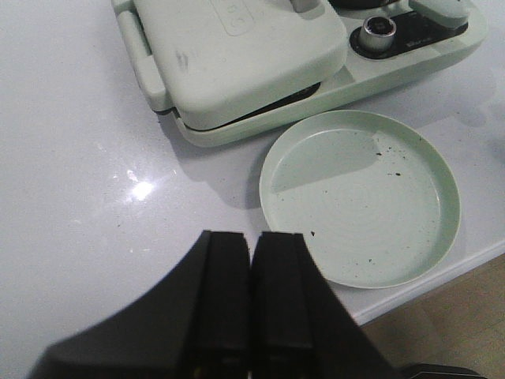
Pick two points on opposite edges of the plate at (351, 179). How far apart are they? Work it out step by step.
Actual span ≈ 18.5 cm
Opposite edges: (287, 130), (437, 263)
Apparent span = √((437 − 287)² + (263 − 130)²) = 200 px
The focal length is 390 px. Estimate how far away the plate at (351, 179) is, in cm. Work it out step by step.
Distance from the camera = focal length × actual span / apparent span = 390 × 18.5 / 200 = 36.1 cm
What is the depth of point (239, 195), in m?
0.393
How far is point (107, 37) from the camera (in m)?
0.504
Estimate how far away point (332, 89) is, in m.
0.378
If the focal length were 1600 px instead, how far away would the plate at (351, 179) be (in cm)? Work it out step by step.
Distance from the camera = focal length × actual span / apparent span = 1600 × 18.5 / 200 = 148.0 cm
